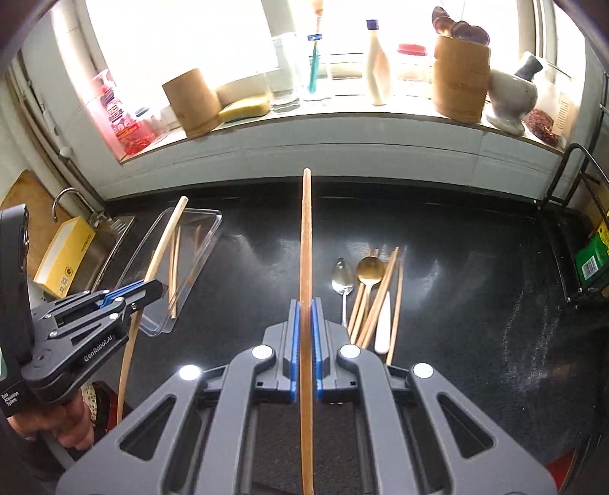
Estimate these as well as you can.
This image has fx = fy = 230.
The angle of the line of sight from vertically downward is 37 deg.
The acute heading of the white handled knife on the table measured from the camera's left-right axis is 82 deg.
